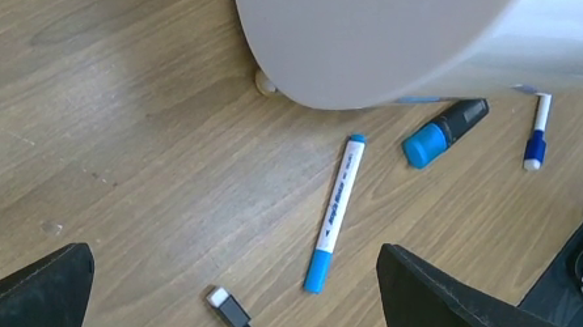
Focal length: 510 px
approach-axis distance from the jaw tips to the blue-capped white pen near [313, 283]: 101 millimeters
the blue-capped white pen near [313, 283] left-right offset from the fingertips: Right: 48 millimeters
